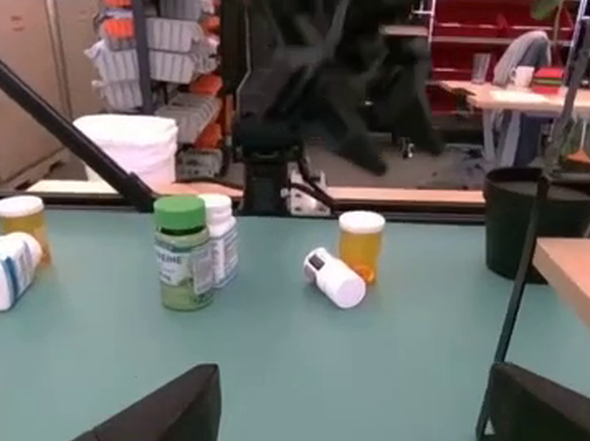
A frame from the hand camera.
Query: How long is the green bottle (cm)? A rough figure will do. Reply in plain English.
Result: My estimate is 10 centimeters.
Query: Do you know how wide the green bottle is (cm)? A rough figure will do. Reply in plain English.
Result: It's about 5 centimeters across.
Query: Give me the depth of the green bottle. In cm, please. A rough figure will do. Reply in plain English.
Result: Estimated at 46 centimeters.
